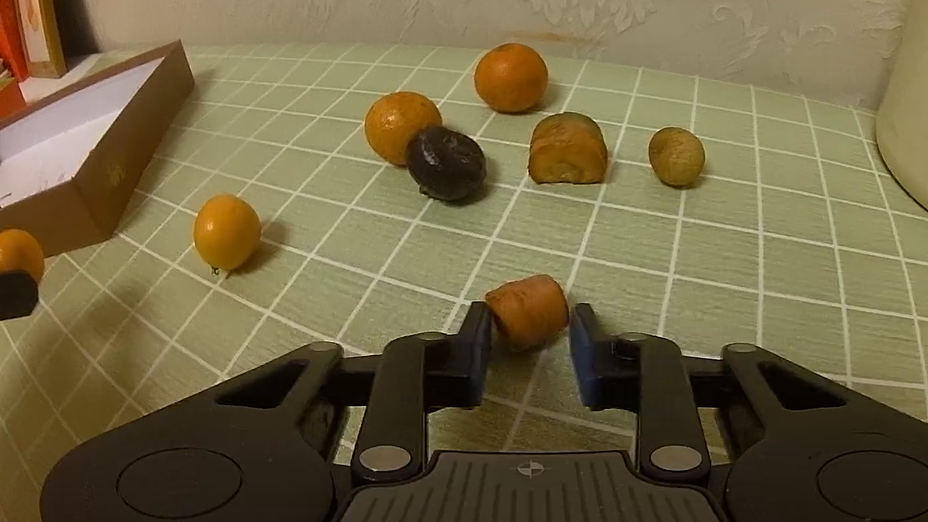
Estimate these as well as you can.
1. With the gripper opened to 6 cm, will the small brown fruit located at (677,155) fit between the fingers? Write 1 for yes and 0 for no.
1
